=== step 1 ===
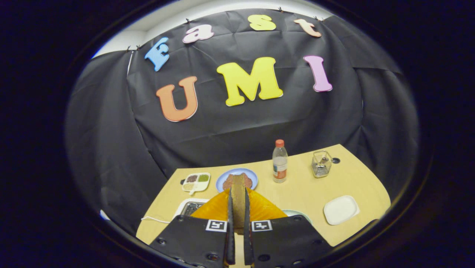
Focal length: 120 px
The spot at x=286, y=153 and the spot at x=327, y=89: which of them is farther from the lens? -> The spot at x=327, y=89, by depth.
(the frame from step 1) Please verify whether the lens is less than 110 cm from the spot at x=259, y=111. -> Yes.
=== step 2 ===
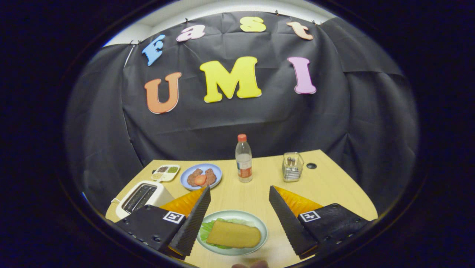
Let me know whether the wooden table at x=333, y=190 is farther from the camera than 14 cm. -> Yes.
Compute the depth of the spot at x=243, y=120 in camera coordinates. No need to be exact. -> I'd say 75 cm.
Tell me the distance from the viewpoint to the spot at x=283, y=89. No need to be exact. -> About 67 cm.
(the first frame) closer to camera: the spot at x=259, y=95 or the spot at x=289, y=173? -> The spot at x=289, y=173 is nearer the lens.
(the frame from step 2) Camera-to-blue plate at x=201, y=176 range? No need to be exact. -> Somewhere near 50 cm.
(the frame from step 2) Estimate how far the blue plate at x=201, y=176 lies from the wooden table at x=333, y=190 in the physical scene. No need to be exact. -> roughly 59 cm
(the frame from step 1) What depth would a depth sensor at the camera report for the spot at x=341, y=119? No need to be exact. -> Estimated at 68 cm.
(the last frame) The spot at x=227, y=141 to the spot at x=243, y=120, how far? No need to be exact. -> 19 cm
